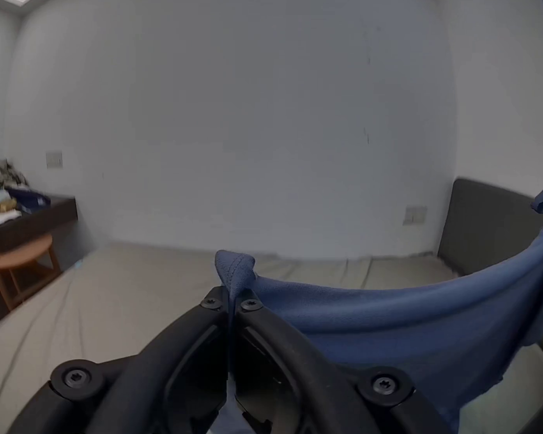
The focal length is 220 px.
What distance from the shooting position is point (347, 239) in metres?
1.126

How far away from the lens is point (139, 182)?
0.972 metres

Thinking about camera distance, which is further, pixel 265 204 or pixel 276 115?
pixel 265 204

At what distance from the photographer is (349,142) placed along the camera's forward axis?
975 mm

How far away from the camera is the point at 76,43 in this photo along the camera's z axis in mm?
662

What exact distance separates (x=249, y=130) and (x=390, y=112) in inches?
28.17

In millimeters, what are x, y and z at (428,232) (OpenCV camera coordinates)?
(962, 119, 1156)

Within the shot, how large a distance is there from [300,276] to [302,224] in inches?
9.90

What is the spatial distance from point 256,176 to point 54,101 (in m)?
1.355

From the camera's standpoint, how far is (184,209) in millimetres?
1029

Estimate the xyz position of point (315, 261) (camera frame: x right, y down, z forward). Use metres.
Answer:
(0.226, 0.228, 1.123)

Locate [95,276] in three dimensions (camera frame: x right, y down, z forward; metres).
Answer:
(-0.734, 0.285, 0.726)

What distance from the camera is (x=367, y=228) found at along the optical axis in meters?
1.116

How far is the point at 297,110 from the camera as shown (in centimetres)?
91.6

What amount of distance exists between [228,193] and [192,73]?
1.979 ft

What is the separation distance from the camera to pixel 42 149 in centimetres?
84.5

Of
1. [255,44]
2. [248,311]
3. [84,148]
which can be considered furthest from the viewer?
[84,148]

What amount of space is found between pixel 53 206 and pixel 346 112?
5.234 feet

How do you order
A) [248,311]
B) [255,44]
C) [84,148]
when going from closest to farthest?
[248,311] → [255,44] → [84,148]

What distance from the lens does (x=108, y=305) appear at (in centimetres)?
60.7

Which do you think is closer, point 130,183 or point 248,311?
point 248,311

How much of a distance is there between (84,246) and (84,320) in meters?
0.825
